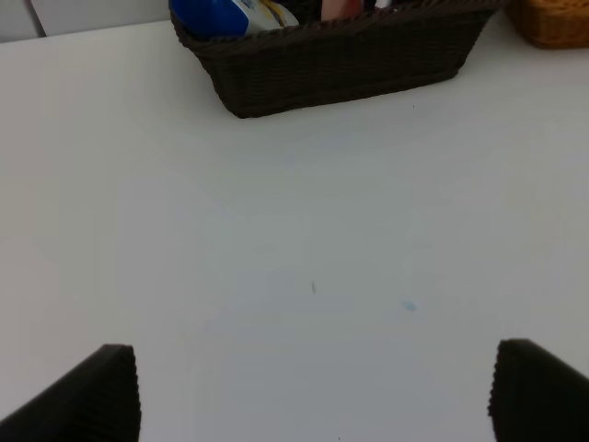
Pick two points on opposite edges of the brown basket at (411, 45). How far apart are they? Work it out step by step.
Real span ≈ 24.7 cm
Edge pixels: (204, 66), (479, 33)
Apparent span = √((479 − 204)² + (66 − 33)²) = 277 px
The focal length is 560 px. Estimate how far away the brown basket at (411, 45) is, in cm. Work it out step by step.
Distance from the camera = focal length × real span / apparent span = 560 × 24.7 / 277 = 49.9 cm
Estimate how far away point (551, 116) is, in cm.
52.6
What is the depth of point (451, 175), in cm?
48.7
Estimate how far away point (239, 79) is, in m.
0.481
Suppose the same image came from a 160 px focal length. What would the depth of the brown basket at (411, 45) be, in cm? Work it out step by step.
Distance from the camera = focal length × real span / apparent span = 160 × 24.7 / 277 = 14.3 cm
